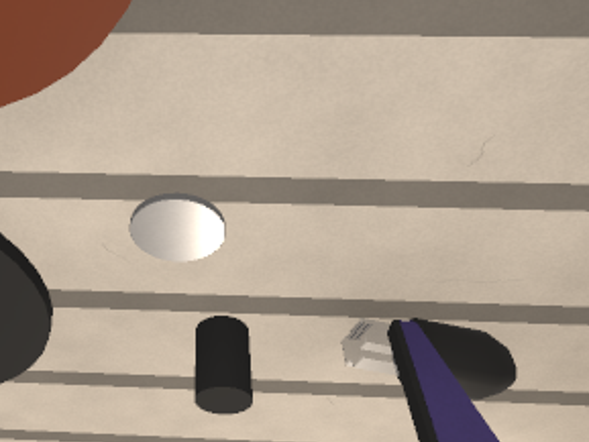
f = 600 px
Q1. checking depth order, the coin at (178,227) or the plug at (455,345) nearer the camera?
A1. It looks like the coin is nearer.

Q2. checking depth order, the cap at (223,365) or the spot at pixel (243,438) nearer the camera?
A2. It looks like the cap at (223,365) is nearer.

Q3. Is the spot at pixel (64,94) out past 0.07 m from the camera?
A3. yes

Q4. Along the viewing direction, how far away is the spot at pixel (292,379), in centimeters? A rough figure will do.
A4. About 19 cm from the camera.

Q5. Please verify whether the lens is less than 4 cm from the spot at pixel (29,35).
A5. no

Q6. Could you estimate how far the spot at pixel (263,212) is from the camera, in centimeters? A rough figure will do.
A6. It's roughly 13 cm from the lens.

